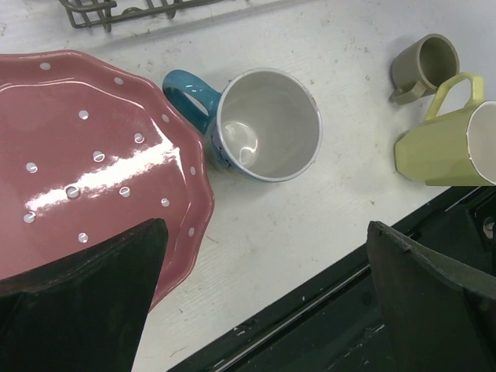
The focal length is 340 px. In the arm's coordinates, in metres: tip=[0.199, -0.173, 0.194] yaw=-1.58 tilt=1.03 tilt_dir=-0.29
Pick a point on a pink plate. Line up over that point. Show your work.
Pink plate: pixel (74, 148)
Where the gripper would land: (206, 220)
Error right in the image ≈ -0.091 m
Error up in the image ≈ 0.050 m
Image right, in the arm's axes = (cos(yaw), sin(yaw)) = (cos(-1.58), sin(-1.58)) = (-0.009, -1.000)
Image up, in the arm's axes = (-sin(yaw), cos(yaw)) = (1.000, -0.009)
Move = error right × image right + error up × image up = -0.091 × (-0.009, -1.000) + 0.050 × (1.000, -0.009) = (0.051, 0.091) m
New position = tip + move = (0.199, -0.173) + (0.051, 0.091) = (0.250, -0.082) m
Distance to move = √(0.051² + 0.091²) = 0.104 m
Lined up to begin with (within 0.02 m)? 0.104 ≥ 0.02, so no
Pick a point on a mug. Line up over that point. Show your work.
Mug: pixel (463, 148)
Where the gripper would land: (206, 220)
Error right in the image ≈ 0.231 m
Error up in the image ≈ 0.068 m
Image right, in the arm's axes = (cos(yaw), sin(yaw)) = (cos(-1.58), sin(-1.58)) = (-0.009, -1.000)
Image up, in the arm's axes = (-sin(yaw), cos(yaw)) = (1.000, -0.009)
Move = error right × image right + error up × image up = 0.231 × (-0.009, -1.000) + 0.068 × (1.000, -0.009) = (0.066, -0.232) m
New position = tip + move = (0.199, -0.173) + (0.066, -0.232) = (0.265, -0.405) m
Distance to move = √(0.066² + (-0.232)²) = 0.241 m
Lined up to begin with (within 0.02 m)? 0.241 ≥ 0.02, so no
